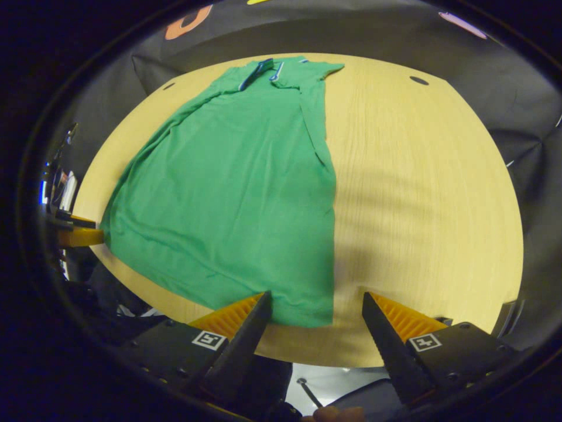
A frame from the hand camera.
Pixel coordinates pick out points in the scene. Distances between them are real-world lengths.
| Euclidean distance the spot at pixel 160,240 to the spot at pixel 305,102 | 297 millimetres |
| Euclidean distance the spot at pixel 241,130 to the spot at pixel 434,322 | 304 millimetres |
| Euclidean distance the spot at pixel 209,104 to the spot at pixel 294,175 | 272 millimetres |
| farther target (the spot at pixel 352,129, the spot at pixel 209,104) | the spot at pixel 209,104 |
| depth reading for the spot at pixel 305,102 | 248 millimetres |
| the spot at pixel 294,175 or the spot at pixel 434,322 farther away | the spot at pixel 294,175 |
| range to the spot at pixel 241,130 | 236 millimetres |
| the spot at pixel 160,240 depth value | 186 millimetres |
